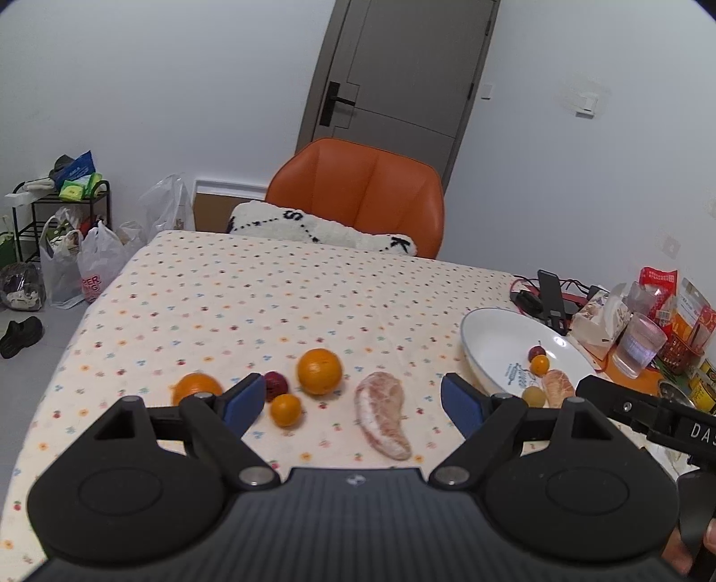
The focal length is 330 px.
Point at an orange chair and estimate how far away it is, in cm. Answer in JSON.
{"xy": [358, 197], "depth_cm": 88.2}
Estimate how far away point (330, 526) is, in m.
0.046
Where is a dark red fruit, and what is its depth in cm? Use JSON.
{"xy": [275, 384], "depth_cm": 24.8}
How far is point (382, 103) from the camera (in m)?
1.506
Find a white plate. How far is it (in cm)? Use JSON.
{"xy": [497, 338], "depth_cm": 40.3}
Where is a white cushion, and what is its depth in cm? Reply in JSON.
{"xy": [322, 231], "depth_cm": 79.5}
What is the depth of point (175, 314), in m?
0.311
